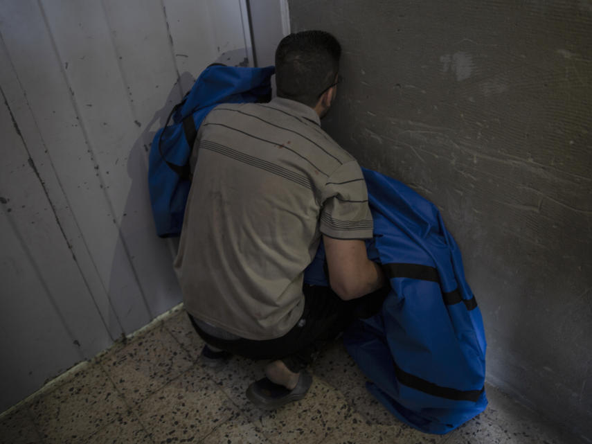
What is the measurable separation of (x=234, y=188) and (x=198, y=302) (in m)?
0.45

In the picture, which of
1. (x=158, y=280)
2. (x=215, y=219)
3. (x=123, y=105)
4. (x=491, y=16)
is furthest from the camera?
(x=158, y=280)

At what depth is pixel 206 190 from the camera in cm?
120

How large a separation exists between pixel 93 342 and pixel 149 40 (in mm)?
1291

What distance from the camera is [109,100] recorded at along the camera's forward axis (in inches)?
56.4

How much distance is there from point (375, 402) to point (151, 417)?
871 mm

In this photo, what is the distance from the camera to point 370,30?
123 cm

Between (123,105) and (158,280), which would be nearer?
(123,105)

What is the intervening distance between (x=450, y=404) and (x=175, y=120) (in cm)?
138

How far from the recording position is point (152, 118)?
1558 millimetres

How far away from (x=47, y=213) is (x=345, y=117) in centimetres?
114

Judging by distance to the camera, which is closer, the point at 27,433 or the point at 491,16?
the point at 491,16

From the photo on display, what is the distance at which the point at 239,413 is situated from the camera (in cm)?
154

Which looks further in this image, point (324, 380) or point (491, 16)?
point (324, 380)

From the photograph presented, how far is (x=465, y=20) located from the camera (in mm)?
1020

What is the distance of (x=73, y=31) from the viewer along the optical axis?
4.22 ft

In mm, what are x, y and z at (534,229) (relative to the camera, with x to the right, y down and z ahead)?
(703, 22, 1147)

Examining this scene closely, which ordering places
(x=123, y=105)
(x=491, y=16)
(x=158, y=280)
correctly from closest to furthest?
1. (x=491, y=16)
2. (x=123, y=105)
3. (x=158, y=280)

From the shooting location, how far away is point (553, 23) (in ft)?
2.94

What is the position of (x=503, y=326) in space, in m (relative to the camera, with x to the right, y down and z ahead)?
(0.74, 0.37, 1.39)

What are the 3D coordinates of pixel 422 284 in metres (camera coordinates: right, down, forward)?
(0.39, 0.19, 1.22)

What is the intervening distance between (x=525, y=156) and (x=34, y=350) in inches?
74.5

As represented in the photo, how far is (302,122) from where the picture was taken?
3.92 ft
